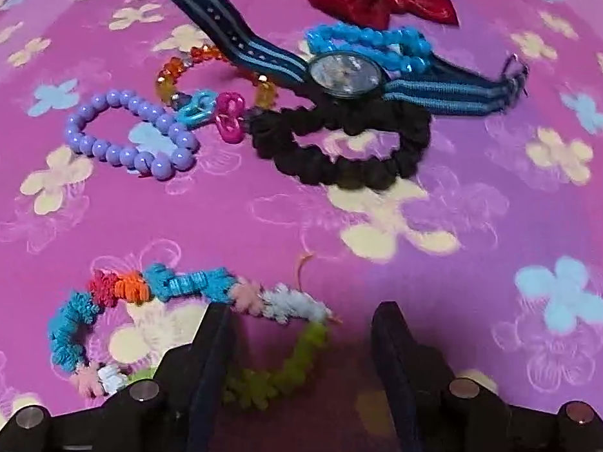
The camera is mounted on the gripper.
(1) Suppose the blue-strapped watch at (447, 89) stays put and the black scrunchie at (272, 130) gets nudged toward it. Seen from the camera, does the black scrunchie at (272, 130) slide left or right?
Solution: right
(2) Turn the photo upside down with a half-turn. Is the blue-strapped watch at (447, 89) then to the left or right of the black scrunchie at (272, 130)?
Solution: left
